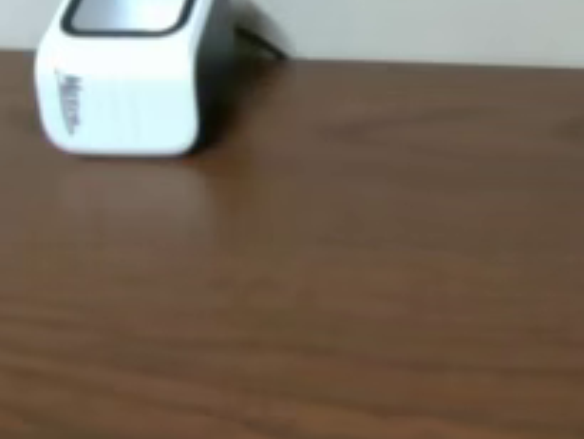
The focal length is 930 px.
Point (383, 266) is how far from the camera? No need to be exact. 16 in
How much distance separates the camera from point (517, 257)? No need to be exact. 16 in
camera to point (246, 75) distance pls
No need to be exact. 24 in
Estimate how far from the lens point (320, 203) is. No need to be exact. 18 in
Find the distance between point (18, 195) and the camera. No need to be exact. 20 in
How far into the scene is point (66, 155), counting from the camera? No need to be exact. 21 in
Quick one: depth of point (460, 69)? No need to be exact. 23 in
